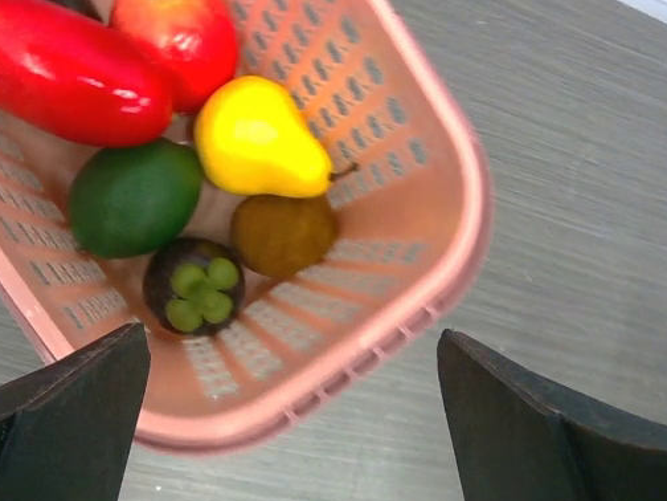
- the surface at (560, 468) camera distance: 8.1 cm
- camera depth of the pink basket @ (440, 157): 23.7 cm
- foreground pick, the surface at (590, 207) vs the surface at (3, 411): the surface at (3, 411)
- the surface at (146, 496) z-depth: 34.3 cm
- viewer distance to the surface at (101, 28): 26.1 cm
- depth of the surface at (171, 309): 29.7 cm
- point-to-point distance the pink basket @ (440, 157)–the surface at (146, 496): 29.6 cm
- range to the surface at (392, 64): 23.2 cm
